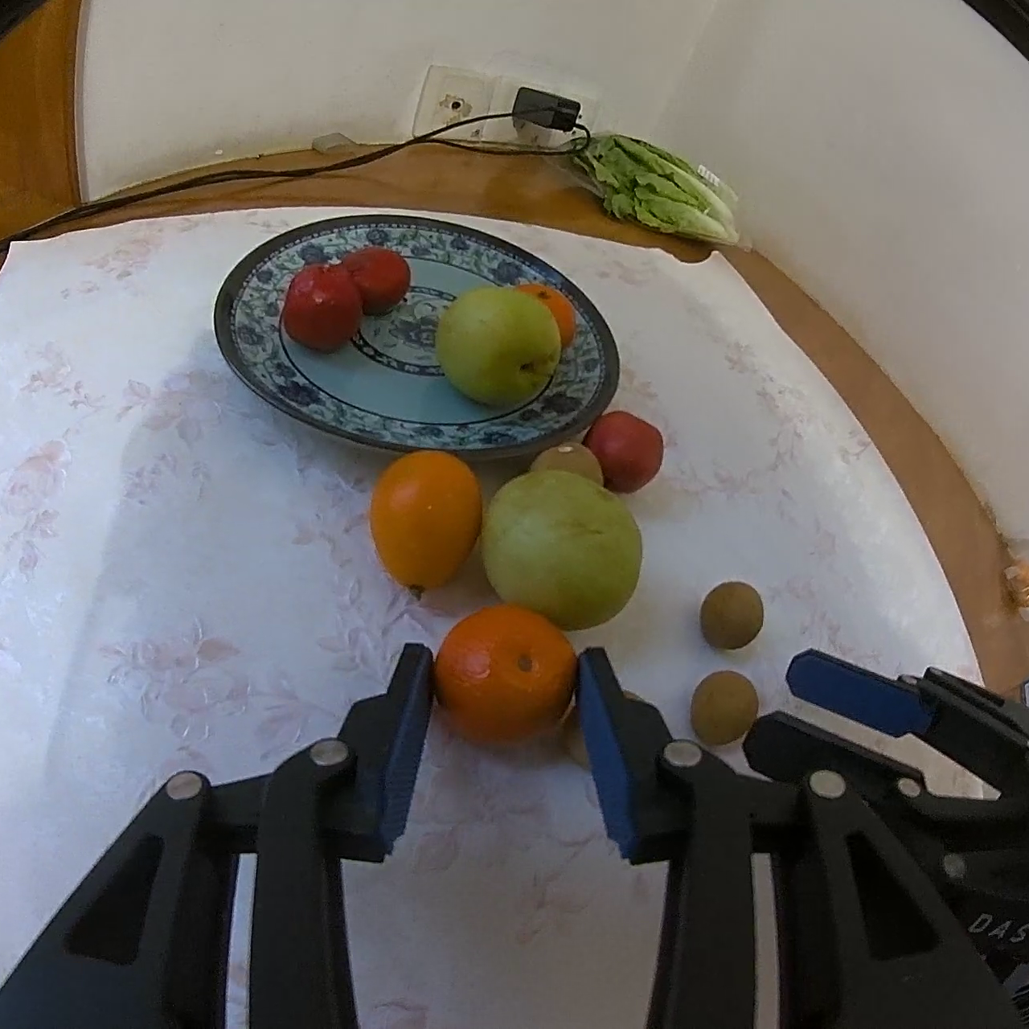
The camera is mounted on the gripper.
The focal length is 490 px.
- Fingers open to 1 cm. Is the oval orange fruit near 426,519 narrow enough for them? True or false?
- false
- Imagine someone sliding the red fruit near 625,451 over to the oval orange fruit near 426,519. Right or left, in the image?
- left
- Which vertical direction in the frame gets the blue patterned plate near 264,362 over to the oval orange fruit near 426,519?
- down
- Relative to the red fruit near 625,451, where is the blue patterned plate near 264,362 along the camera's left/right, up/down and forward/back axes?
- left by 13.2 cm / up by 3.4 cm / back by 0.9 cm
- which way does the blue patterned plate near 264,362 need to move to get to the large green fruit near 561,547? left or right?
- right
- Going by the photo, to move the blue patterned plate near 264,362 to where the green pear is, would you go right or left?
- right
